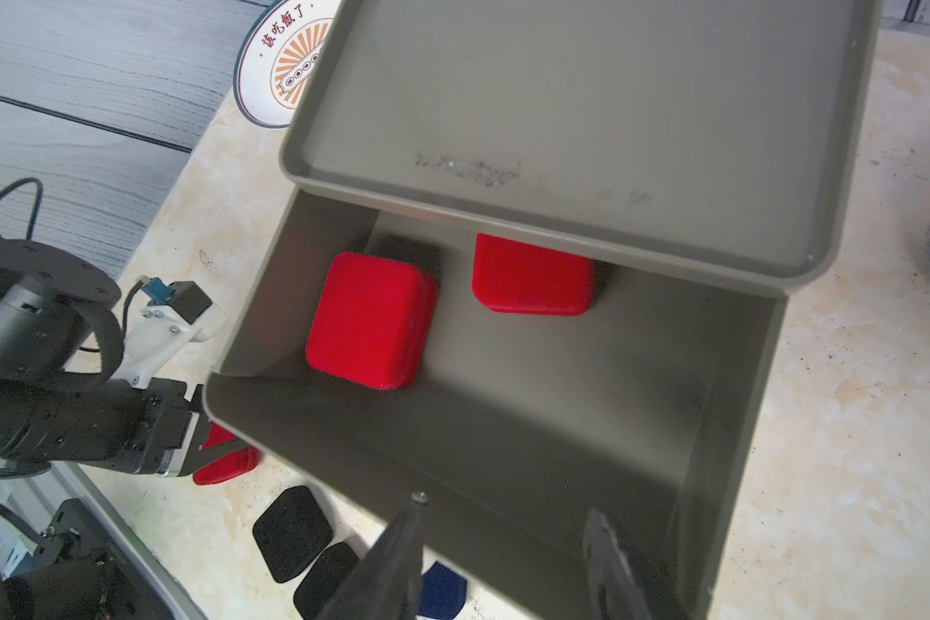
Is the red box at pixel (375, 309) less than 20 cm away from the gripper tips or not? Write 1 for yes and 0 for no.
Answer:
1
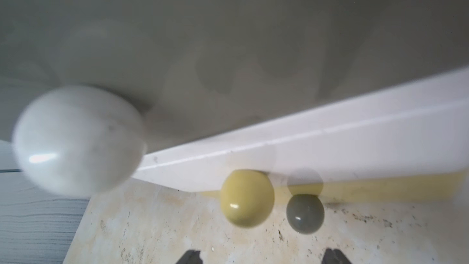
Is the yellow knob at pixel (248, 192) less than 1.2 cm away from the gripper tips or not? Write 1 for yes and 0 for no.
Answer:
0
